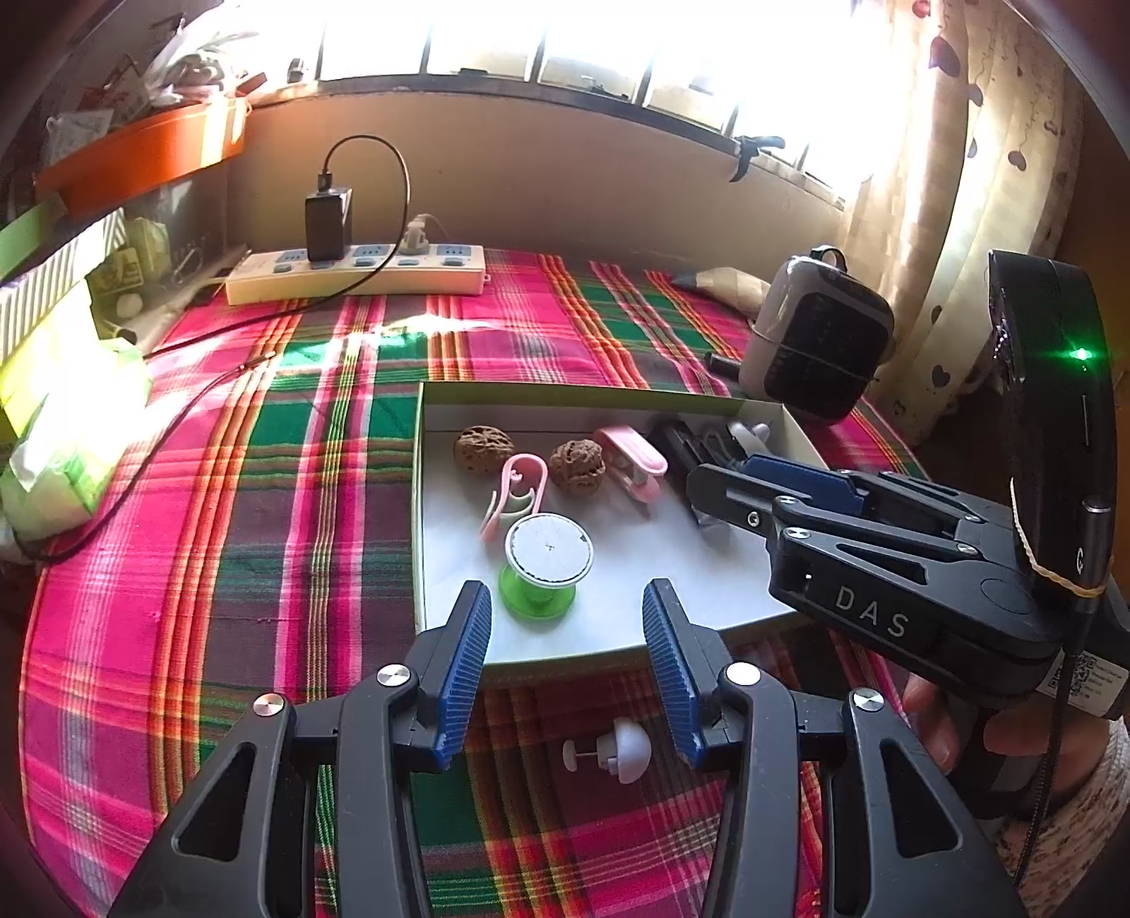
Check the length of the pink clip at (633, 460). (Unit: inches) 1.8 in
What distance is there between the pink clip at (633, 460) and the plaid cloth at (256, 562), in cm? 19.2 cm
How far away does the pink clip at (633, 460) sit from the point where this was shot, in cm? 22.0 cm
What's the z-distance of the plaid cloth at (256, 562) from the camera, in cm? 16.1 cm
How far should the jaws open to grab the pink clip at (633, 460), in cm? 2.8 cm
